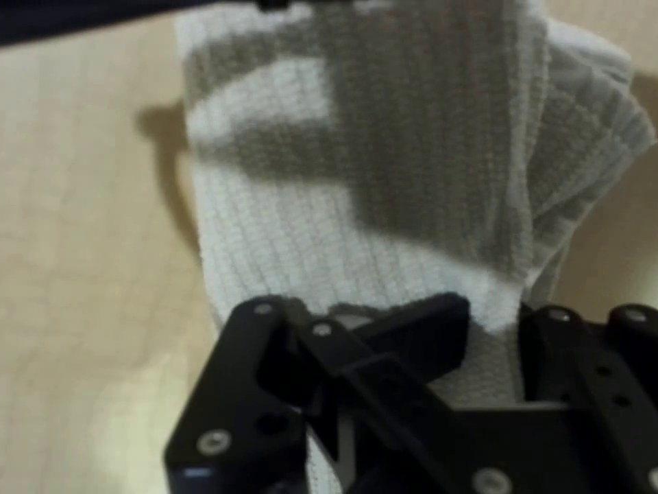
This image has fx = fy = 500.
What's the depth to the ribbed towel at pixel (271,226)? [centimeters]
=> Its depth is about 13.6 cm.
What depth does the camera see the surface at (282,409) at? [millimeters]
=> 94 mm or so.
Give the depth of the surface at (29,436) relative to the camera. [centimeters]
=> Maybe 17.3 cm.
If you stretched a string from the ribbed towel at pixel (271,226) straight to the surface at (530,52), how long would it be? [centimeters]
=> They're about 7.9 cm apart.
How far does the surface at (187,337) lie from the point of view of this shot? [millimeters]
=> 170 mm, roughly.
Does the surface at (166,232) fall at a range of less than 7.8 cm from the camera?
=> No.
